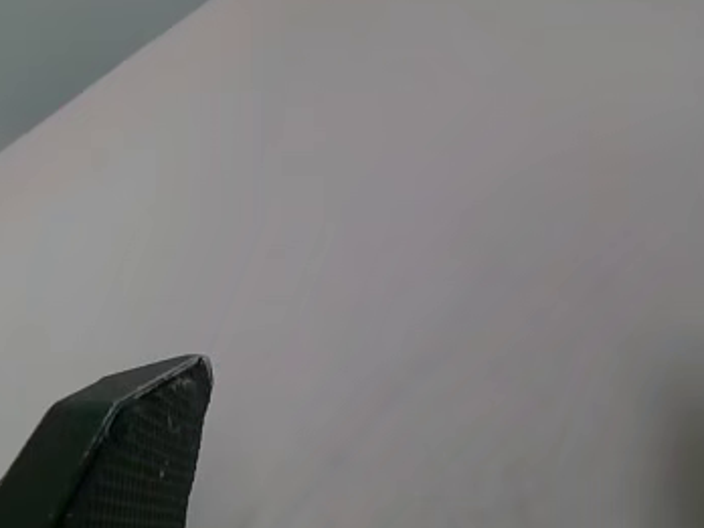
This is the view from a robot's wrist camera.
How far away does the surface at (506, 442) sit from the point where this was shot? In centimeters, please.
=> About 16.3 cm from the camera.
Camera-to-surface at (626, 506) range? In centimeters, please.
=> Close to 13.6 cm.
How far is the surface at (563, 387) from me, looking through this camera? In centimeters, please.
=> 16.3 cm.
